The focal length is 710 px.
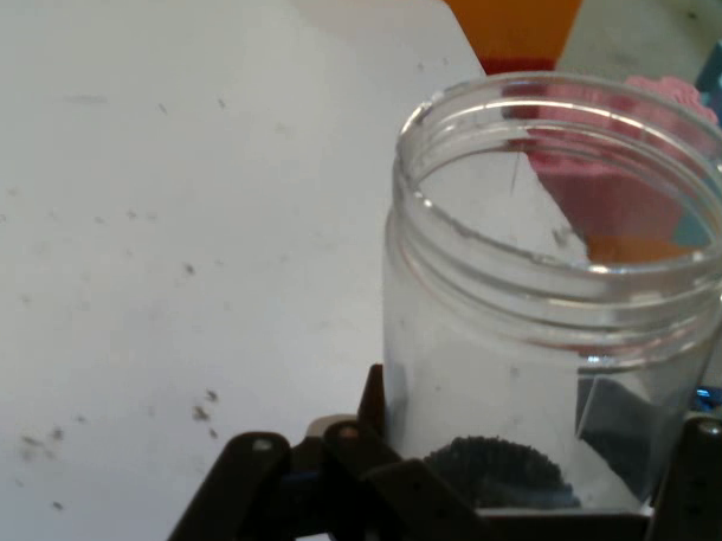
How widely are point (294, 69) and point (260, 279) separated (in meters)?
0.221

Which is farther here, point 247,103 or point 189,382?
point 247,103

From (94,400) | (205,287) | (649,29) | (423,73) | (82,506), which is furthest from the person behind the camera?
(649,29)

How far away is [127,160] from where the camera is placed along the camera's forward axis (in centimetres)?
46.2

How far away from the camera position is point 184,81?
20.85 inches

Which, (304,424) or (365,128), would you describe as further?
(365,128)

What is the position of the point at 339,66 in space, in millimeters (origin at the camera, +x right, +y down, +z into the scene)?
(-17, -161, 568)

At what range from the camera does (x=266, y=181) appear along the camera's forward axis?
1.523 feet

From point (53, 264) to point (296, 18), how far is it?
322 millimetres

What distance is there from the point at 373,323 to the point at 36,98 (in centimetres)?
29.0

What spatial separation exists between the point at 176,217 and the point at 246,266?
5.9 cm

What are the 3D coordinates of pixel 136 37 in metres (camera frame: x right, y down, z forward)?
(-0.174, -0.182, 0.562)

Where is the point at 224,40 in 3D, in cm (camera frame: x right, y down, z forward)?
(-10.9, -18.3, 57.3)

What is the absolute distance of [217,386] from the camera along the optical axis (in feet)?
1.165

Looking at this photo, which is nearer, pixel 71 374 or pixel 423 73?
pixel 71 374

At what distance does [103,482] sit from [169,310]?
0.099 m

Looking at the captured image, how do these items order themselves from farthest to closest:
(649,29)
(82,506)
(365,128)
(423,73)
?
(649,29), (423,73), (365,128), (82,506)

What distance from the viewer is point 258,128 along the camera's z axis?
0.502 m

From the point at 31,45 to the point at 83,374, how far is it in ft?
1.007

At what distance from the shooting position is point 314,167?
0.480m

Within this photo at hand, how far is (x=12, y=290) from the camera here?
0.380 meters

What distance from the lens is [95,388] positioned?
0.347 m

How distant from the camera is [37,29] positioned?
0.554m
